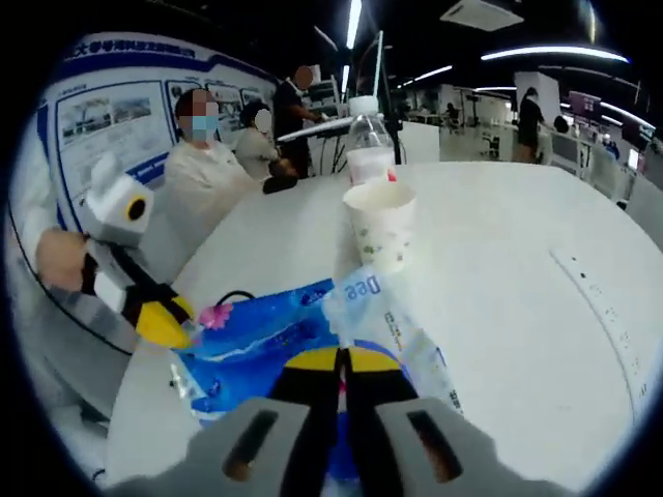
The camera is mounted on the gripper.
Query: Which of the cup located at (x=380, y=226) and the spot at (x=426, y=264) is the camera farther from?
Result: The spot at (x=426, y=264).
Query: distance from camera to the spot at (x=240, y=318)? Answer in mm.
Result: 161 millimeters.
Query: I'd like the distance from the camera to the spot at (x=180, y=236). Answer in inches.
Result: 25.2 inches.
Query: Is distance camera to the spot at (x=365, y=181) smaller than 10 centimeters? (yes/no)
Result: No.
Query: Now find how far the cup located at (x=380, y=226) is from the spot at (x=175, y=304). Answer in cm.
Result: 20.9 centimeters.
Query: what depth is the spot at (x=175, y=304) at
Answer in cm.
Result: 15.9 centimeters.
